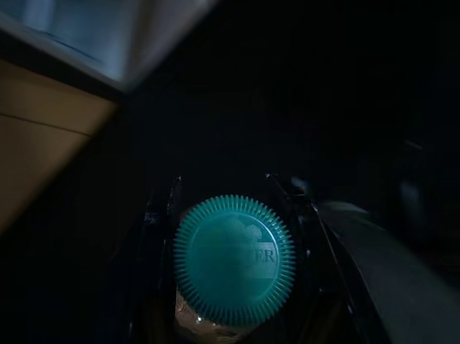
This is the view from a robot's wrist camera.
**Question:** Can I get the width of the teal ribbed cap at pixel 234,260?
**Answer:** 0.03 metres

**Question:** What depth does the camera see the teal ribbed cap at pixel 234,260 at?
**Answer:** 0.07 metres

